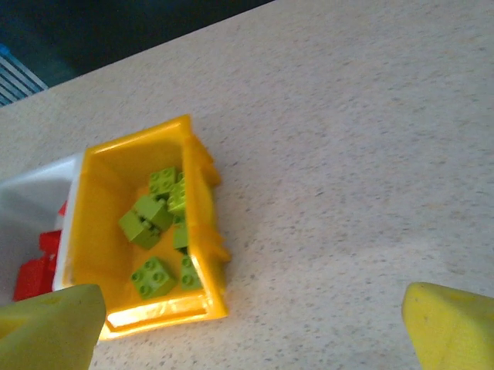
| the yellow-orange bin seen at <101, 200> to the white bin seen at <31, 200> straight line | 0.124 meters |
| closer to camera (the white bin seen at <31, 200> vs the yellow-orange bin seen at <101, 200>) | the yellow-orange bin |
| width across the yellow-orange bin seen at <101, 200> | 0.129 meters |
